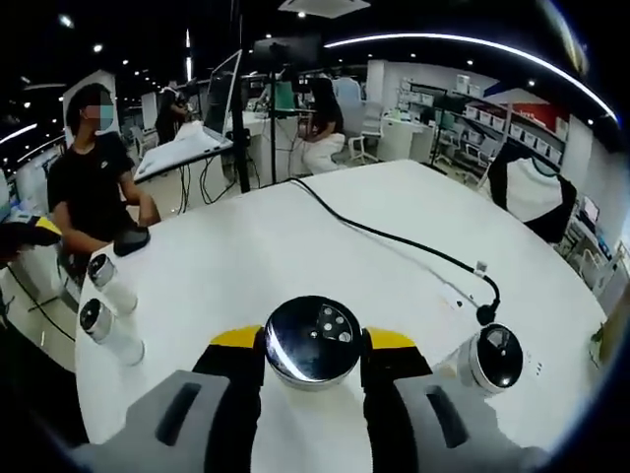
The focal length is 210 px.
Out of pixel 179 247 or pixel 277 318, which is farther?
pixel 179 247

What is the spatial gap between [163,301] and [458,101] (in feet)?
12.239

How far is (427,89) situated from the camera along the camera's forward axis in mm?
3451

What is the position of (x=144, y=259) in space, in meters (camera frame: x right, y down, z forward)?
(-0.312, 0.044, 0.288)

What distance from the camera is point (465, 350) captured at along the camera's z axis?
95 millimetres

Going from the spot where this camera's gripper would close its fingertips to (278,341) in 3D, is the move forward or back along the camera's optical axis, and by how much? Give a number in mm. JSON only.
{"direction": "back", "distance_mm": 33}

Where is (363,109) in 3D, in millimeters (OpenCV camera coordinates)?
(587, -1451, 2021)

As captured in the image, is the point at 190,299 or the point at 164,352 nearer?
the point at 164,352

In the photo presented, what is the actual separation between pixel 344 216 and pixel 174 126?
3528mm

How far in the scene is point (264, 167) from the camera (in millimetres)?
1916

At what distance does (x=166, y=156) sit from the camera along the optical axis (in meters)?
0.424

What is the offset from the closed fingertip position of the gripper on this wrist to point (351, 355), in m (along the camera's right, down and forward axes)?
(0.009, 0.005, -0.036)

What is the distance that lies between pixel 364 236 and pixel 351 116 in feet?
7.036

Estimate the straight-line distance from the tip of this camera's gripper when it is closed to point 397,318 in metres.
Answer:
0.151

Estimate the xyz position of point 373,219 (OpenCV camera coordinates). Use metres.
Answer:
(0.124, -0.034, 0.411)

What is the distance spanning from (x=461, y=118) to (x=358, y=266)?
4.949m

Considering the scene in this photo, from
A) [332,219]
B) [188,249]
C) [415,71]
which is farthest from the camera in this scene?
[415,71]

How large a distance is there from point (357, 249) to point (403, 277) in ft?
0.289

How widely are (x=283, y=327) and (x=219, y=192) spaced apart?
1998 millimetres

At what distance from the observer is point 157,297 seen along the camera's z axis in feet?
0.767

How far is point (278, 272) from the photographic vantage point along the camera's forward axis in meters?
0.292

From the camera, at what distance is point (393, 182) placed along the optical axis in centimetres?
57.5

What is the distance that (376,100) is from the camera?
453.2cm

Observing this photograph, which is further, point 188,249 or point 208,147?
point 208,147

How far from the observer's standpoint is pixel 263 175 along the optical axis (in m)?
1.981

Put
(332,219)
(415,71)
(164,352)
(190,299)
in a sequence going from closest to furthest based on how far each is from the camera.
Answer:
(164,352) < (190,299) < (332,219) < (415,71)

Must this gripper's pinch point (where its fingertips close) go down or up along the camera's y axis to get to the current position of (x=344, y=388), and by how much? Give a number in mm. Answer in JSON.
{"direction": "down", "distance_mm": 99}
